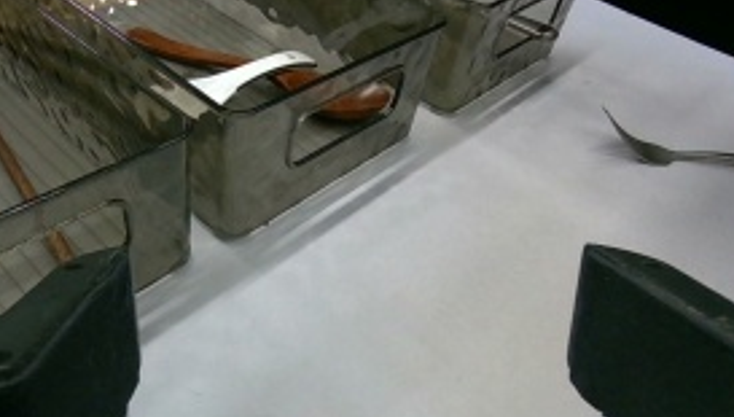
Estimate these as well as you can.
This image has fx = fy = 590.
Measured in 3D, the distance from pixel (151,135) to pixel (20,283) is 8.6 centimeters.
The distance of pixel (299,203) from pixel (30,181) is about 13.7 centimeters.
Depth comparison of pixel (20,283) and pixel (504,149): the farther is pixel (504,149).
